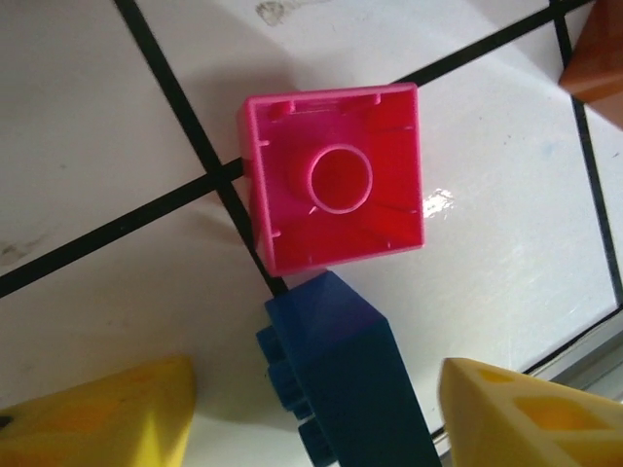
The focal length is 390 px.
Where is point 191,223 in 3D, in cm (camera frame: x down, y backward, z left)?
(-0.3, -8.6, 2.7)

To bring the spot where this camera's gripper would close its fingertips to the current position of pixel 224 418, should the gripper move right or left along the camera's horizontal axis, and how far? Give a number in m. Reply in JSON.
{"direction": "left", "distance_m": 0.023}

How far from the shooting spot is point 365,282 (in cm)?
10.1

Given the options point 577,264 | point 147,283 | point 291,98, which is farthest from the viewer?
point 577,264

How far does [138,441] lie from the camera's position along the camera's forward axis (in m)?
0.065

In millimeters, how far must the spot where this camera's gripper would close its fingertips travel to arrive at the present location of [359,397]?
24

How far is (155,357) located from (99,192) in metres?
0.040

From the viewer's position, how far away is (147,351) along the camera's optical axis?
90 mm

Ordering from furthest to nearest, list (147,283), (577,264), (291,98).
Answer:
(577,264) → (147,283) → (291,98)

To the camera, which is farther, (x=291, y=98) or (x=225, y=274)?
(x=225, y=274)

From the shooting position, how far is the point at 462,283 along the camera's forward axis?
0.359 ft

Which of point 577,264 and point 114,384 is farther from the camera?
point 577,264

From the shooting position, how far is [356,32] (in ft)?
0.288

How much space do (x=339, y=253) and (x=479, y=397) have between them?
0.126 feet

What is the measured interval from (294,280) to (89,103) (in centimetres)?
5.9

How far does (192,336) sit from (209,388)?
15 millimetres

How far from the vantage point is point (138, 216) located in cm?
8.3

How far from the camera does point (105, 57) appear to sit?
0.076 m

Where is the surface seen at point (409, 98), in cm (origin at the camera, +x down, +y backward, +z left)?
(-2.5, -7.0, -1.8)

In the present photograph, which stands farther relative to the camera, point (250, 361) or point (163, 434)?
point (250, 361)

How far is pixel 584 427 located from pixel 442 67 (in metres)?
0.082

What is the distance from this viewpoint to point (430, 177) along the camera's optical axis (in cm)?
10.0

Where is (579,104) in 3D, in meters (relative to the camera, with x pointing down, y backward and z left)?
(-0.037, -0.109, -0.077)

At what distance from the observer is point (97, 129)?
0.078 meters

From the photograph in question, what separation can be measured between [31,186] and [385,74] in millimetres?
81

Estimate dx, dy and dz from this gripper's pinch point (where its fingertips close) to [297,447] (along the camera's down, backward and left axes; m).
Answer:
(0.024, -0.011, 0.005)

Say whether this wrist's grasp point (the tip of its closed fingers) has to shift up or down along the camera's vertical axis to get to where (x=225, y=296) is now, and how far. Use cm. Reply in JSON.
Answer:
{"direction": "up", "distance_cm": 2.0}
